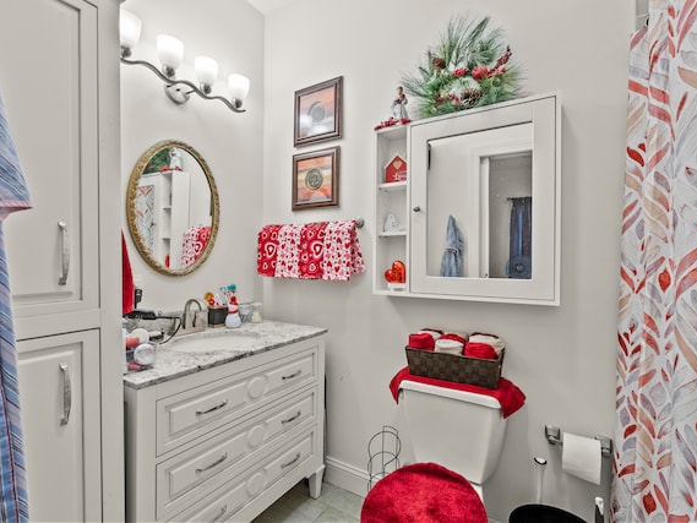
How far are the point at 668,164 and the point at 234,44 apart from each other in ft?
7.25

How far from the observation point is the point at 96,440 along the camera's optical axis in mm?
1049

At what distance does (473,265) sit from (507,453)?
85cm

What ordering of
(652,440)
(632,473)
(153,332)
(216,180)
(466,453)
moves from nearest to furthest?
(652,440)
(632,473)
(466,453)
(153,332)
(216,180)

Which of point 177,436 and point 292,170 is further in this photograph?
point 292,170

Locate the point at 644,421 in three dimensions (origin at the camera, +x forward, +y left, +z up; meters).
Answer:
(0.95, -0.77, -0.42)

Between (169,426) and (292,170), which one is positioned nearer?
(169,426)

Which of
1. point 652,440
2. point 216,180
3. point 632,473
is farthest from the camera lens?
point 216,180

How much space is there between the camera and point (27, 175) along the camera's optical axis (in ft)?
2.96

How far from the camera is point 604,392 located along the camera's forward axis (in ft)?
4.65

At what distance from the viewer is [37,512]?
3.08 ft

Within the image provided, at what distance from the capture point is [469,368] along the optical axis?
4.77ft

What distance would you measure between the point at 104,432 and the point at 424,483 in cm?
105

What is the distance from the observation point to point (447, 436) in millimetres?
1456

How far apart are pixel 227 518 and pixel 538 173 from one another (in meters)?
1.85

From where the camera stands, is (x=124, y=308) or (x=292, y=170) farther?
(x=292, y=170)

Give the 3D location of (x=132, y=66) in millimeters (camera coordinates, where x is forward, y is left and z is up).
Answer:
(1708, 999, 902)

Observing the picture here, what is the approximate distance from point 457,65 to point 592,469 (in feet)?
5.59

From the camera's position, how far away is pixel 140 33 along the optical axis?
171 centimetres

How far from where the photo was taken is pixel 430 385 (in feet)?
4.93

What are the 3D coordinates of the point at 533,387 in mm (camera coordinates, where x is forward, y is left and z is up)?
(1555, -788, -538)

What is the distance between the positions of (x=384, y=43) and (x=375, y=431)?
2.06 m

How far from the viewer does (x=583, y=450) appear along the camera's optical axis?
136 centimetres
